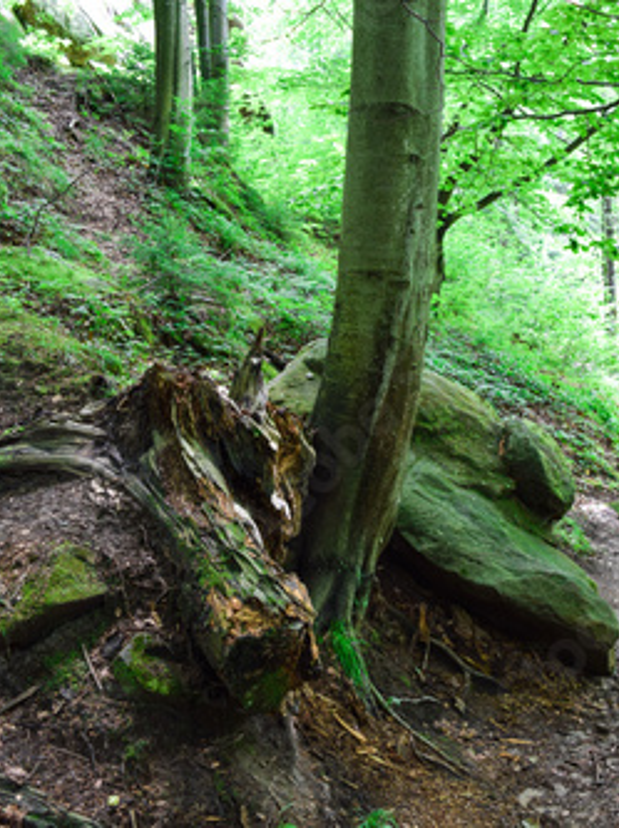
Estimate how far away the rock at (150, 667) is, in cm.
290.8
